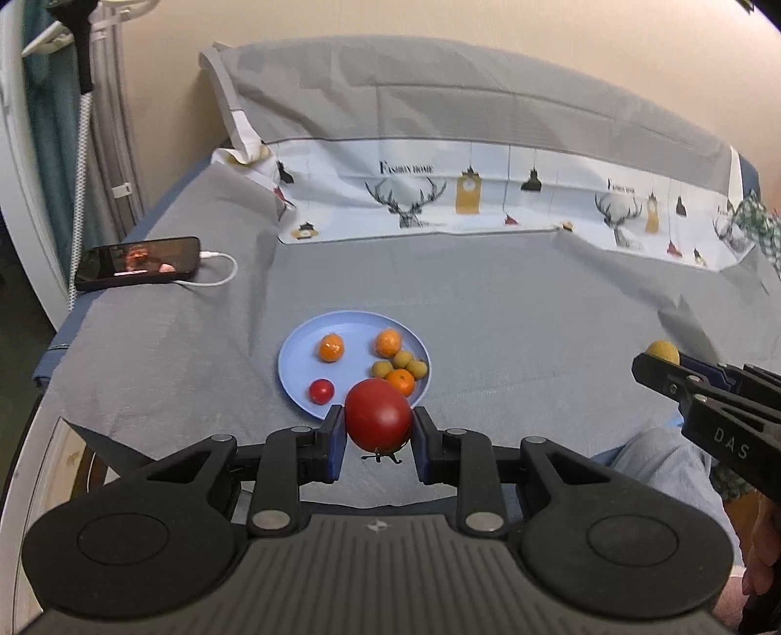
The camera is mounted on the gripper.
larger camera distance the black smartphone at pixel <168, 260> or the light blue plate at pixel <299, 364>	light blue plate
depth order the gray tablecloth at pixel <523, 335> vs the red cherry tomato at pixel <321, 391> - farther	gray tablecloth
